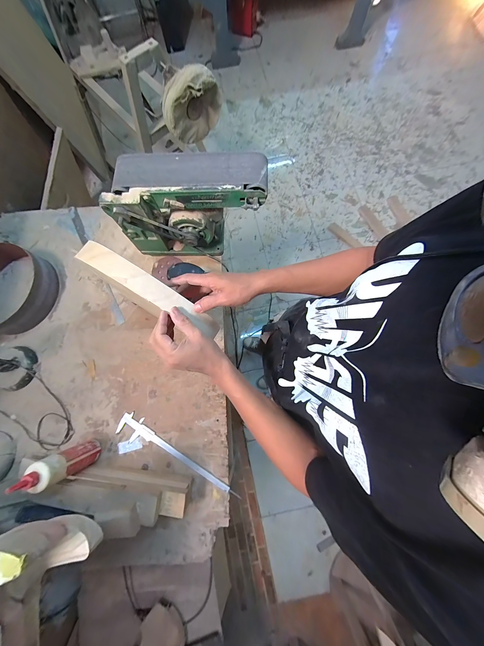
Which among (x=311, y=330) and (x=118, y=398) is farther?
(x=118, y=398)

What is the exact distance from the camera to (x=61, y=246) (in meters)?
0.828

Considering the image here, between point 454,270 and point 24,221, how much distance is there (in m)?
1.259

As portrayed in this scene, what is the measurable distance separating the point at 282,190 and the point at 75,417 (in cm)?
188.4

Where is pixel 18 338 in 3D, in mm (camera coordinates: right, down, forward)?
(-782, 55, 764)

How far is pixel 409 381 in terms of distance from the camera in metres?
0.187

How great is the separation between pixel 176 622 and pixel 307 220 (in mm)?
2234

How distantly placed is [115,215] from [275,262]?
1.172 metres

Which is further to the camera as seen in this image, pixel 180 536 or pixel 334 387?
pixel 180 536

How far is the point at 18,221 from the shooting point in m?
0.841

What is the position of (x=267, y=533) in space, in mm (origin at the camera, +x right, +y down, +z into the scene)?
(140, 1158, 1204)

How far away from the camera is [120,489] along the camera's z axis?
56.4cm

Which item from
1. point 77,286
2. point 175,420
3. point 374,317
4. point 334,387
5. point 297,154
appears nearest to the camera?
point 374,317

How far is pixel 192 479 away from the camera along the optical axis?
654mm

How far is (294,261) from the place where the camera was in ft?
5.213

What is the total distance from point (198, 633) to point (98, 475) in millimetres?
832

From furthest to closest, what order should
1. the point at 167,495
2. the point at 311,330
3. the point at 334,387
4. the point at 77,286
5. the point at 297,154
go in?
the point at 297,154
the point at 77,286
the point at 167,495
the point at 311,330
the point at 334,387

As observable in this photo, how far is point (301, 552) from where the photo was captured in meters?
1.175

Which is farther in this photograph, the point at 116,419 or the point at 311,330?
the point at 116,419

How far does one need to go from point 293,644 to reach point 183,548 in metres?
1.055

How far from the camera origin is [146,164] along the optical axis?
55.5 cm

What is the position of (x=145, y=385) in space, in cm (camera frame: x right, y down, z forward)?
(-31.7, 20.4, 71.6)

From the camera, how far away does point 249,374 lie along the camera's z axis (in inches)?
55.25
